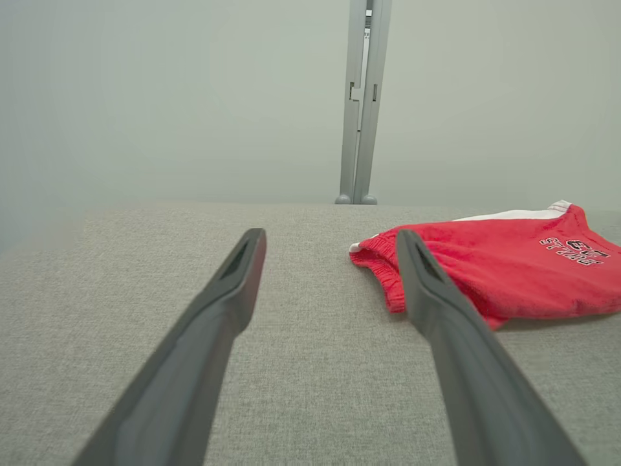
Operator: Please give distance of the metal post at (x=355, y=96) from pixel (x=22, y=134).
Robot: I'd say 0.750 m.
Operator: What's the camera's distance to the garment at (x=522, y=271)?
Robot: It's about 0.257 m away.
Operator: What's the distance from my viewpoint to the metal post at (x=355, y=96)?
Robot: It's 0.672 m away.
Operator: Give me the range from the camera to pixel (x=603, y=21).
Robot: It's 0.589 m away.
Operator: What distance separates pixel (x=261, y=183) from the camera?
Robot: Somewhere near 0.775 m.
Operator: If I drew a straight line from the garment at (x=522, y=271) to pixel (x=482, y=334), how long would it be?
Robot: Straight line: 0.235 m.
